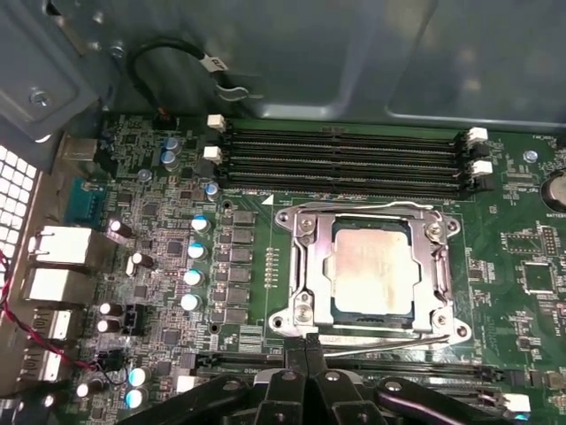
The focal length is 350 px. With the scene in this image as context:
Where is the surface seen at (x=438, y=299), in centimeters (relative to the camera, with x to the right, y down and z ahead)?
(8.1, 4.3, 18.0)

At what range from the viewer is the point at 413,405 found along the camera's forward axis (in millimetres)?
100

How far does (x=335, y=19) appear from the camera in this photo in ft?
0.484

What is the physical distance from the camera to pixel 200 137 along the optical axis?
0.691 ft

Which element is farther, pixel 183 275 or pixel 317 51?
pixel 183 275

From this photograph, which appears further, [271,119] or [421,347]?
[271,119]

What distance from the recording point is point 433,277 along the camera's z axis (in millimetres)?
181

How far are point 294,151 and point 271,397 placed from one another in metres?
0.139

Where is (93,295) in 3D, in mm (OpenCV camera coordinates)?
(-97, 41, 180)

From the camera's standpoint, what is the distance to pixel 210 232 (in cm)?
19.3

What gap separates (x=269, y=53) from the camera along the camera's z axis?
169 mm

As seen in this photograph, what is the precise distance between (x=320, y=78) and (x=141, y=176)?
11.4 centimetres

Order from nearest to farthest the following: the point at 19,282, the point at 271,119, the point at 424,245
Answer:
the point at 19,282 < the point at 424,245 < the point at 271,119

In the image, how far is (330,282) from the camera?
179 mm

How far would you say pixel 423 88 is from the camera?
185 mm

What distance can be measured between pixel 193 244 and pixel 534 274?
7.22 inches

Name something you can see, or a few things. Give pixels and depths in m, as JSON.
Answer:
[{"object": "green motherboard", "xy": [531, 230], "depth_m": 0.195}, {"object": "cpu cover", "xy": [315, 266], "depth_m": 0.182}, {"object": "thin metal locking lever", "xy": [389, 346], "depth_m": 0.174}]

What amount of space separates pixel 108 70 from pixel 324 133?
117mm
